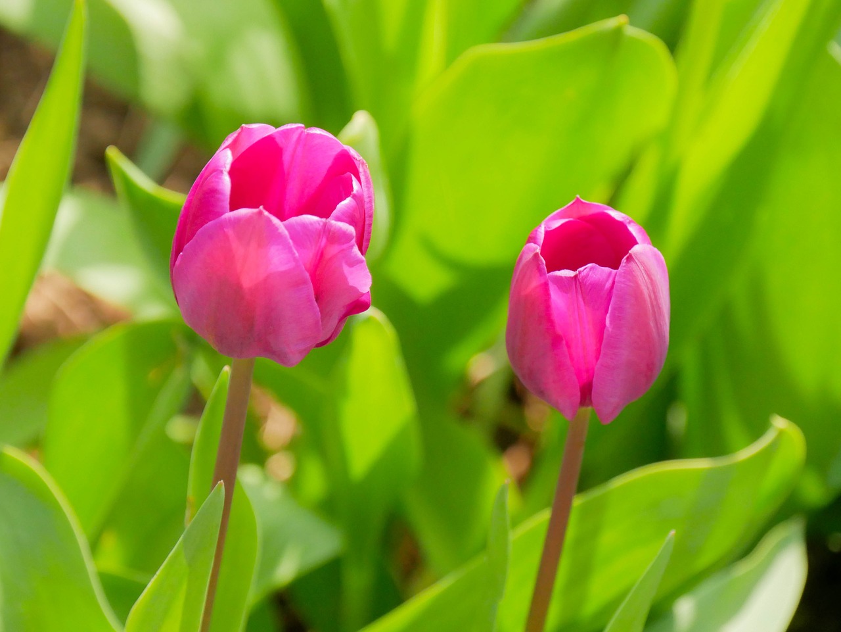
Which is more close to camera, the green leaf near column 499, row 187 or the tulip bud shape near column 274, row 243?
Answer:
The tulip bud shape
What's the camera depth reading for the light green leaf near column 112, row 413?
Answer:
50.4 cm
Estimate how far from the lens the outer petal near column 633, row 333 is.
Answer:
35.1 cm
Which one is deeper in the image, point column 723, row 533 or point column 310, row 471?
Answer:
Point column 310, row 471
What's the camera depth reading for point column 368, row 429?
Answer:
49.2 cm
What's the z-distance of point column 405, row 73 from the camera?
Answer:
55.6 cm
